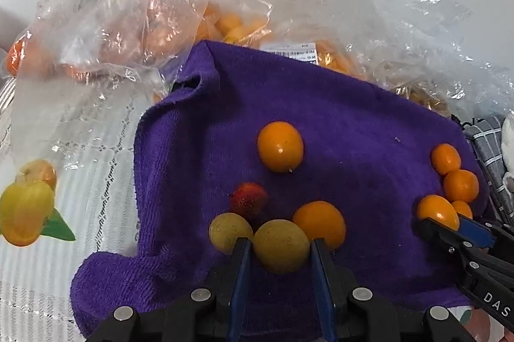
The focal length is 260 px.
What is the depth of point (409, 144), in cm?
26.8
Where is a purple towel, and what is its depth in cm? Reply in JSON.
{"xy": [369, 141], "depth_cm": 24.2}
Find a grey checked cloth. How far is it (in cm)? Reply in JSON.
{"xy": [484, 135], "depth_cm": 30.3}
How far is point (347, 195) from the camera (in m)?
0.197
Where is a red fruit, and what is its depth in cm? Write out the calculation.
Pixel: (247, 202)
Opposite edges: (233, 192), (263, 207)
Size in pixels = sqrt((263 - 233)**2 + (207 - 192)**2) = 34 px
True size ~ 2.0 cm
Depth = focal length * true size / size in pixels = 260 * 2.0 / 34 = 15.3 cm
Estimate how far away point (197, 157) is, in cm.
16.6
